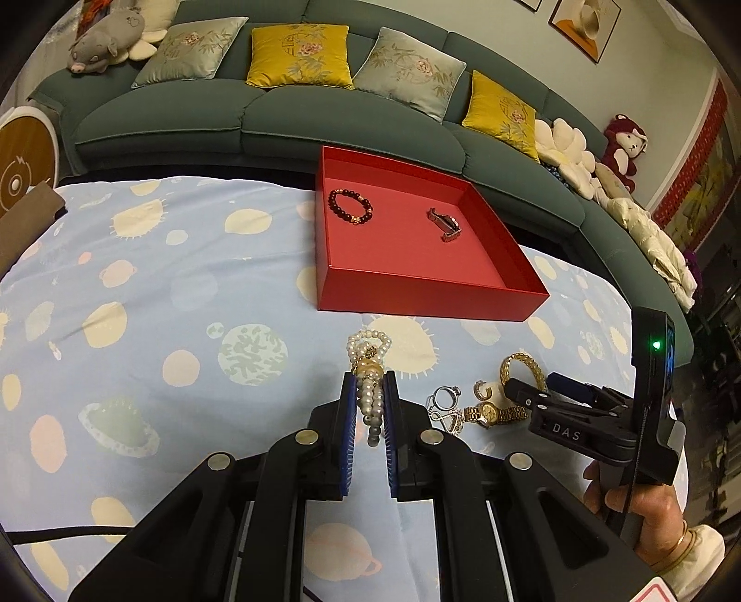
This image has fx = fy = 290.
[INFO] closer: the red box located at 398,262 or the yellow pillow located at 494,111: The red box
